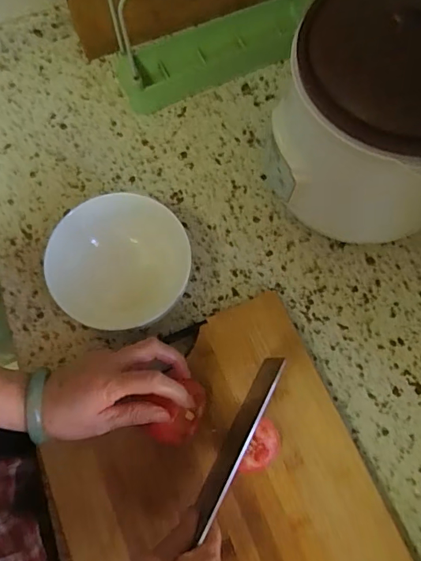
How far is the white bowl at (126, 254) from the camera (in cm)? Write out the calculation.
Opposite edges: (42, 265), (191, 265)
Real size ≈ 16.7 cm
Size in pixels = 191 - 42 = 149 px
Focal length ≈ 460 px
Distance from the camera = focal length · real size / size in pixels = 460 · 16.7 / 149 = 51.6 cm
